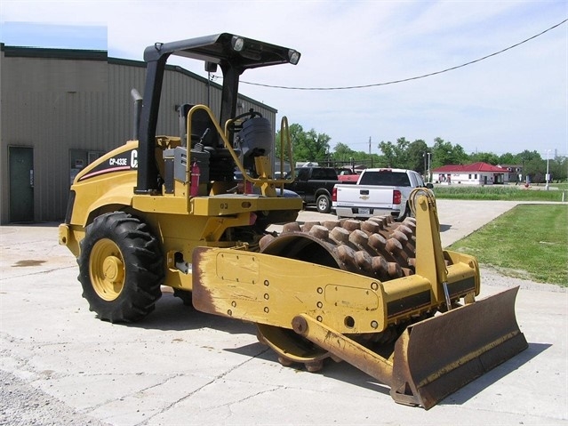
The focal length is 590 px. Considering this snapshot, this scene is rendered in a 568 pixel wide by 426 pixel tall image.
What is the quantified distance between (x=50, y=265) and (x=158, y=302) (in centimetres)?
359

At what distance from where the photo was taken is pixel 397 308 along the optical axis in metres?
4.45

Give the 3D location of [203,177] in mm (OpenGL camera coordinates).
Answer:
(-832, 366, -6074)

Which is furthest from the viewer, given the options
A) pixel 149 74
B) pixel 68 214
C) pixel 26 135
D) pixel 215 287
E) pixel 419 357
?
pixel 26 135

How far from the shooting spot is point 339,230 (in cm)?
498

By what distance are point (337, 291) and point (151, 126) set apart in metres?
3.03

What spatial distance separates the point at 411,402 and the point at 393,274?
105 centimetres

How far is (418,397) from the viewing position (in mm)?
4234

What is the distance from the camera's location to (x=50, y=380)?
4.80 metres

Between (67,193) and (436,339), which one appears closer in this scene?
(436,339)

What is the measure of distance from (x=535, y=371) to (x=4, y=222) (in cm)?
1497

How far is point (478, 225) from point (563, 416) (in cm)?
1721

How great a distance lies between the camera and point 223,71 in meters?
7.11

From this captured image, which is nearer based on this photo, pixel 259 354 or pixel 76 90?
pixel 259 354

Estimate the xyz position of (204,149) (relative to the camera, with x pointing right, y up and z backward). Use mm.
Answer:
(-852, 680, -6363)

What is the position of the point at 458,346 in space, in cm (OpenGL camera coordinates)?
(141, -108, -479)

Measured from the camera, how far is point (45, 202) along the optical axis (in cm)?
1741

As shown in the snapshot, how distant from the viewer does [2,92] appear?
1630cm

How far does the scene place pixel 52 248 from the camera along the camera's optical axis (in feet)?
40.5

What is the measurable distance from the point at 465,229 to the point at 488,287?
10.5 meters

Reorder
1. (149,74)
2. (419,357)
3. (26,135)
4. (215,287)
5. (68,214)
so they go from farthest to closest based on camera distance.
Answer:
(26,135) > (68,214) > (149,74) > (215,287) > (419,357)

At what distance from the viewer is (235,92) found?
23.3ft

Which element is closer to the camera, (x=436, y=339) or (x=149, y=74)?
(x=436, y=339)
